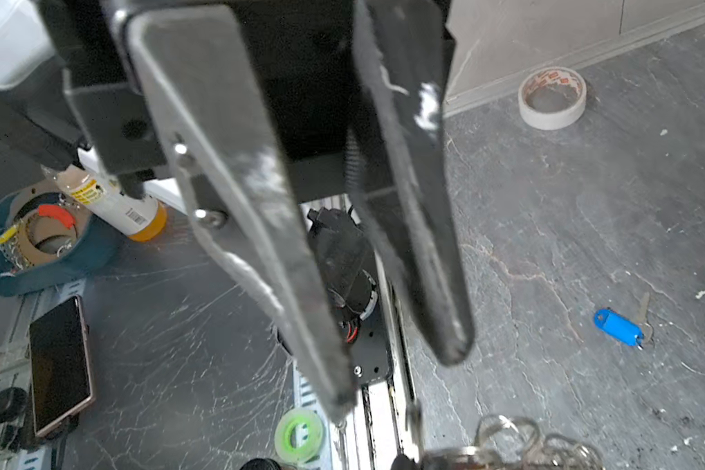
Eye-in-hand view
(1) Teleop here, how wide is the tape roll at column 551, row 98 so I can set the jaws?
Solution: 9.4 cm
